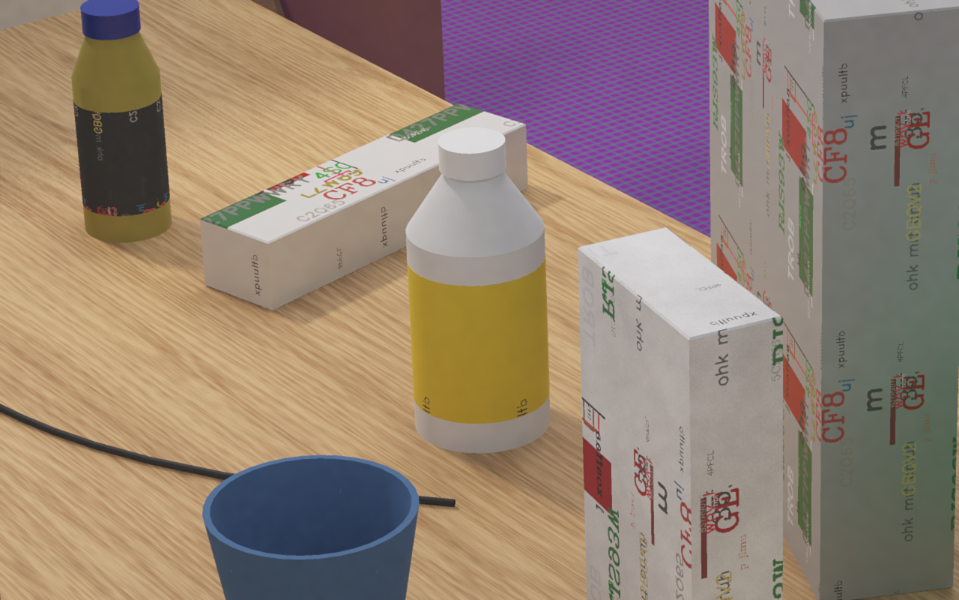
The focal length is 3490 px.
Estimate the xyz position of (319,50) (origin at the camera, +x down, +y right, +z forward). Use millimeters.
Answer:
(-146, -94, 2048)

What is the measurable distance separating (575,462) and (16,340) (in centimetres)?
30.6

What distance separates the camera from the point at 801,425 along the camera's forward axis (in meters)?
1.447

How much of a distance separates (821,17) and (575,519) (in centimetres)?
28.7

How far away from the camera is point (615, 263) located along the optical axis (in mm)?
1335

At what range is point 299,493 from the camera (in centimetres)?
142.3

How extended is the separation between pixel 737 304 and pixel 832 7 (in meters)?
0.132

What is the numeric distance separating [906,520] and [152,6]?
2.716 ft

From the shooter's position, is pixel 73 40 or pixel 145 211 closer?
pixel 145 211

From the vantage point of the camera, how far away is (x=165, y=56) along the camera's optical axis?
2048 mm

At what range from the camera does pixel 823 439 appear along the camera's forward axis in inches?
55.75

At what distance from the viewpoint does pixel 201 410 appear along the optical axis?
5.351ft

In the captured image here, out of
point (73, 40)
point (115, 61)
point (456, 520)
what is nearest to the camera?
point (456, 520)

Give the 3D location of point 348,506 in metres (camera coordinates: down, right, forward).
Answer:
(0.084, -0.054, 1.422)

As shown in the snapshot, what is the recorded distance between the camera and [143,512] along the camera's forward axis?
1.543 meters

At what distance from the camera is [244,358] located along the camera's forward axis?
5.511ft

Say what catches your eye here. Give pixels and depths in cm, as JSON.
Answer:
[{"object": "box", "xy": [338, 211], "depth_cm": 174.3}]

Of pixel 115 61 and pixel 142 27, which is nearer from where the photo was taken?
pixel 115 61
